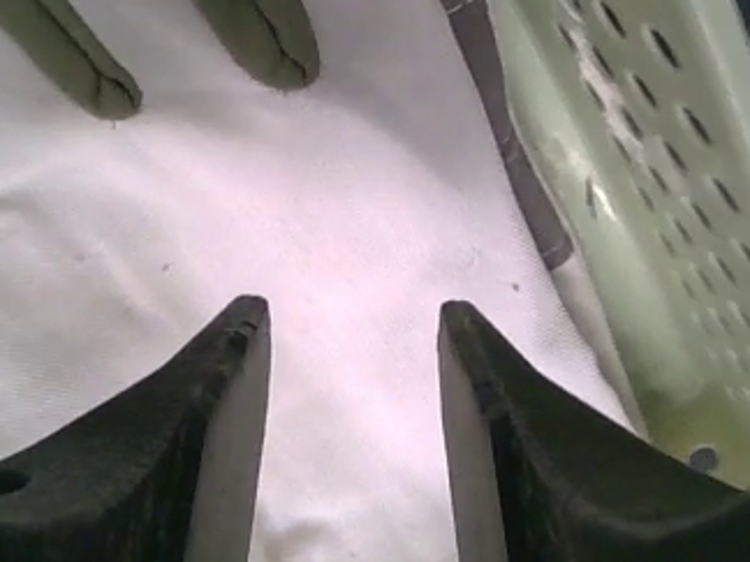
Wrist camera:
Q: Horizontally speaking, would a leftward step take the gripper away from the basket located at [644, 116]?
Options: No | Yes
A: Yes
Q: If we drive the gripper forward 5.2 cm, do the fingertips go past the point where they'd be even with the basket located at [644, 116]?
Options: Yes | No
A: Yes
